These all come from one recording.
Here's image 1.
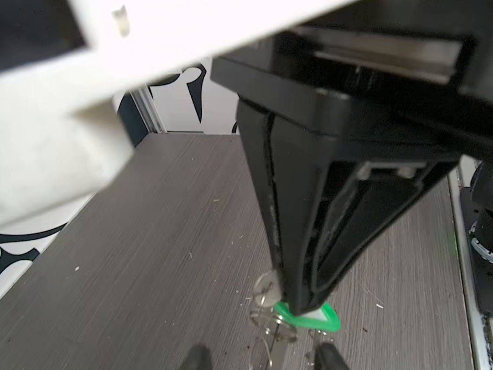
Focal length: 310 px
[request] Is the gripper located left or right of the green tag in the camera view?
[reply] left
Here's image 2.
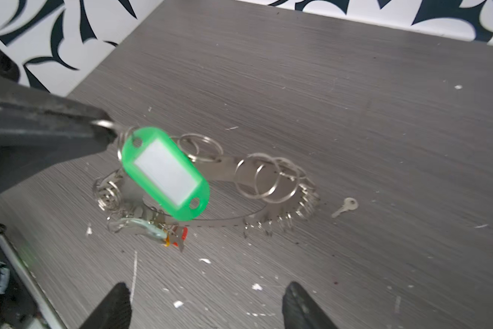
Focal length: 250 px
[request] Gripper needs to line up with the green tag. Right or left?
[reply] left
